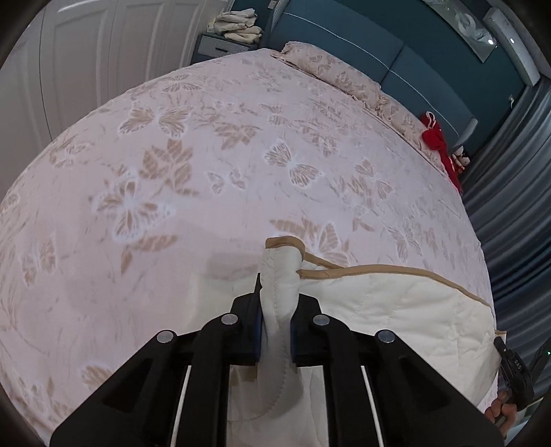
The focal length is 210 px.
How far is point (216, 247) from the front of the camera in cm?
25.5

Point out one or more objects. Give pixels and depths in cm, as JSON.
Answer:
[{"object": "pink butterfly-print bed", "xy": [206, 154], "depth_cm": 33.0}, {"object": "nightstand", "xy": [221, 47], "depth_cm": 112.0}]

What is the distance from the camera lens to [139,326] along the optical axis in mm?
165

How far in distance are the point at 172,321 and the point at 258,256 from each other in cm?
13.7

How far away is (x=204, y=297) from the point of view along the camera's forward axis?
0.708ft

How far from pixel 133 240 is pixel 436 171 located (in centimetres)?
158.6

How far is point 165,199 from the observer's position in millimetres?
257

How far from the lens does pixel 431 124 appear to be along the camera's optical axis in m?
1.171

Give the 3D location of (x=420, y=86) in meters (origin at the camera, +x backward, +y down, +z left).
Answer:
(-1.110, -1.077, -1.141)

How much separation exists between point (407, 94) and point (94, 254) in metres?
1.893

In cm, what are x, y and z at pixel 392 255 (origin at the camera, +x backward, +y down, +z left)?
(-39.3, 6.7, -24.6)

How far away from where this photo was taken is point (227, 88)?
1.636 feet

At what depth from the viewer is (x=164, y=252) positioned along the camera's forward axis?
221 millimetres

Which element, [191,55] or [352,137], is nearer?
[352,137]

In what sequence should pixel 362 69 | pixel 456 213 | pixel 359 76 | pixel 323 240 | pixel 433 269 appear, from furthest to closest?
pixel 362 69 → pixel 359 76 → pixel 456 213 → pixel 433 269 → pixel 323 240

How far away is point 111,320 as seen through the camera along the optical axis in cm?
15.2

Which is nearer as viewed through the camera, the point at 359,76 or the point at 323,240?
the point at 323,240

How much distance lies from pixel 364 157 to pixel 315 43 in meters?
1.134
